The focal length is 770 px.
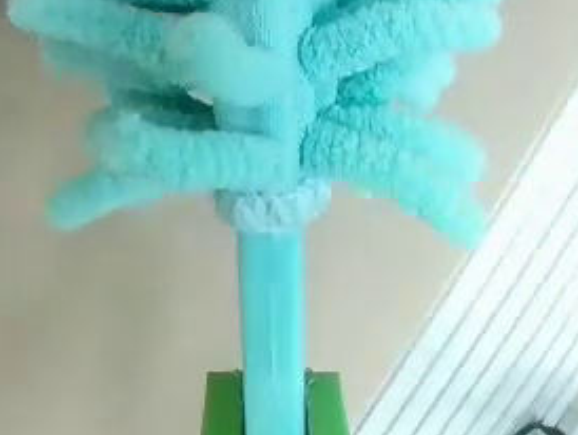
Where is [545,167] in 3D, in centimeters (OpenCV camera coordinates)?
(18.2, -3.5, 52.3)

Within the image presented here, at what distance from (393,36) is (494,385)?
0.539 m

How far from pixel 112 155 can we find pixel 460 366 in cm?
50.1

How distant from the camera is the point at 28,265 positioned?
21.7cm

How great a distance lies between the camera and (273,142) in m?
0.113

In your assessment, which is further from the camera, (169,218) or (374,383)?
(374,383)

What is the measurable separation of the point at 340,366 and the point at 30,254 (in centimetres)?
13.3

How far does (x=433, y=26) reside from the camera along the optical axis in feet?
0.368

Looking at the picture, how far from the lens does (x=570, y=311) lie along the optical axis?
611 millimetres

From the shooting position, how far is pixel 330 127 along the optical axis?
0.117 m

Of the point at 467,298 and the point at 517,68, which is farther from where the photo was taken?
the point at 467,298

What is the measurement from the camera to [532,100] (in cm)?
28.4

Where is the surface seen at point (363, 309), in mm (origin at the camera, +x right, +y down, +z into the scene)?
(28, 35, 288)

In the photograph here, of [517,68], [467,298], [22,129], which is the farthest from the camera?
[467,298]

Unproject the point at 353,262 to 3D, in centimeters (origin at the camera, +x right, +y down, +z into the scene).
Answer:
(2.3, 1.6, 27.6)

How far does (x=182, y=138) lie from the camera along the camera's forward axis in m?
0.112

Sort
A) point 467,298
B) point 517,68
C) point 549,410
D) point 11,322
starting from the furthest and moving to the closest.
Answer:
point 549,410 > point 467,298 > point 517,68 > point 11,322

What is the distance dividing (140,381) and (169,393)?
0.046ft

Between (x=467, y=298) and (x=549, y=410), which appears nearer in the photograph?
(x=467, y=298)

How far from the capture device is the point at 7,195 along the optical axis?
0.672 ft

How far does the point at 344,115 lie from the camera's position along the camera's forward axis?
0.119 meters

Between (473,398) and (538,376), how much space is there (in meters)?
0.074

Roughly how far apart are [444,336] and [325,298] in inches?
11.58
